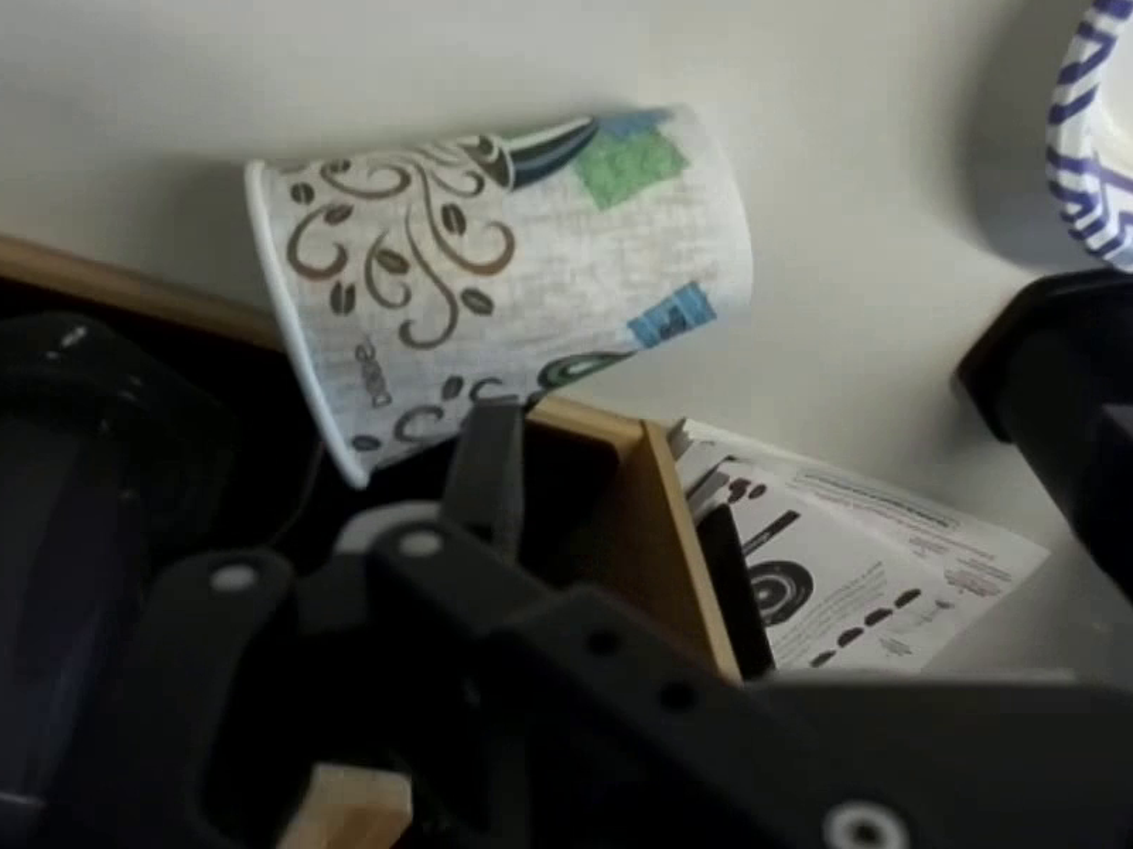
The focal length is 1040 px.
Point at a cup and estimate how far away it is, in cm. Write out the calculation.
Pixel: (488, 259)
Edges: (283, 332), (733, 182)
Size in the image = √((733 - 283)² + (332 - 182)²) = 474 px
Physical size ≈ 11.3 cm
Distance = focal length × physical size / size in the image = 1040 × 11.3 / 474 = 24.8 cm
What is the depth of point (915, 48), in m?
0.299
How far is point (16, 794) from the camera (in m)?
0.200
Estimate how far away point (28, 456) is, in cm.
26.1
